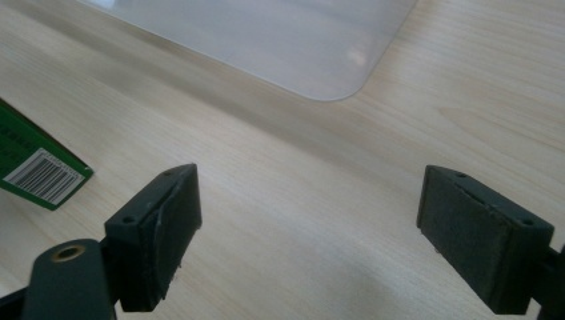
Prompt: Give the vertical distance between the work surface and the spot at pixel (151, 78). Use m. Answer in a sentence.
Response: Relative to the work surface, the height of the spot at pixel (151, 78) is 0.000m.

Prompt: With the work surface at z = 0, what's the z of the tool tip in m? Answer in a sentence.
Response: To bring its tips level with the work surface, the hand must descend 0.044m.

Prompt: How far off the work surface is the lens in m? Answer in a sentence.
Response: The camera is 0.144m above the work surface.

